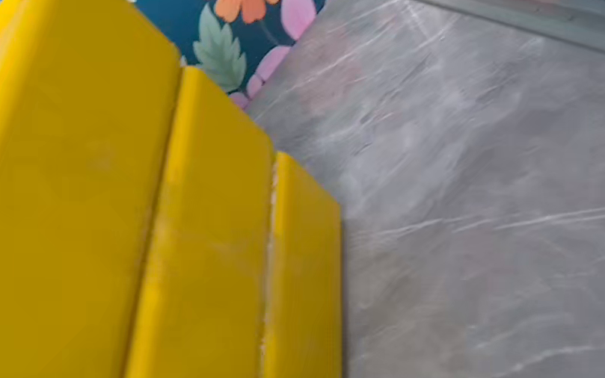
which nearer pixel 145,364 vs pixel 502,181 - Pixel 145,364
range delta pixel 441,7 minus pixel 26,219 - 27cm
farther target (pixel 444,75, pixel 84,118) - Pixel 444,75
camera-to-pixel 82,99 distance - 19cm
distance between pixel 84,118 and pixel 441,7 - 31cm
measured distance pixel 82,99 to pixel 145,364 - 10cm
